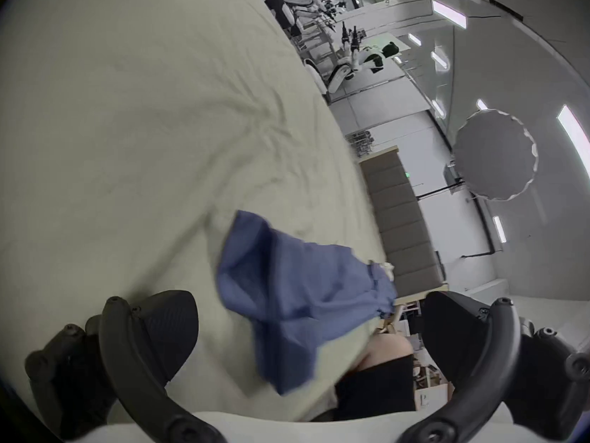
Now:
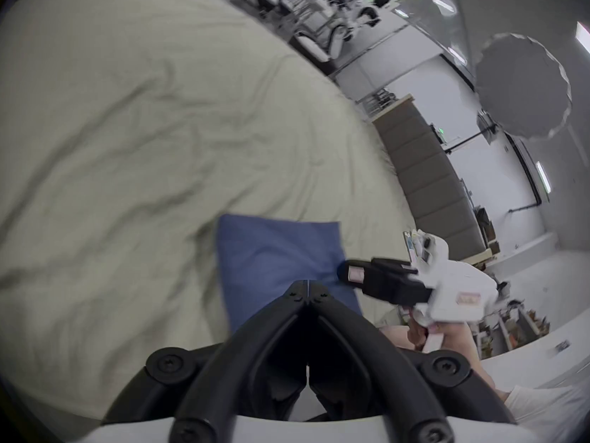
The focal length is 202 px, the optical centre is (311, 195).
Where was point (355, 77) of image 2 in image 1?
[343, 113]
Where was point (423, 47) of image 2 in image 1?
[412, 100]
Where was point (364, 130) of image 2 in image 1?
[357, 171]
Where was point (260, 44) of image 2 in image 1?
[303, 78]
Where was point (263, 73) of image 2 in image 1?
[312, 111]
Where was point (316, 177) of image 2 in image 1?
[346, 212]
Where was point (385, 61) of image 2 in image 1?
[375, 105]
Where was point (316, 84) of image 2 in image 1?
[332, 124]
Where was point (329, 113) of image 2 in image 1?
[342, 154]
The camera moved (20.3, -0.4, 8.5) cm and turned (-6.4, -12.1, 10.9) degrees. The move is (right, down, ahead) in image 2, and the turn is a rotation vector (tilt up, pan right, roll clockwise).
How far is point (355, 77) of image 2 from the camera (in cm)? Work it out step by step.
Match in image 1: (343, 113)
Lens distortion: too large to triangulate
Estimated depth ≈ 300.3 cm
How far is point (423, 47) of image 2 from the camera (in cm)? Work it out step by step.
Match in image 1: (412, 100)
Lens distortion: too large to triangulate
Estimated depth ≈ 215.8 cm
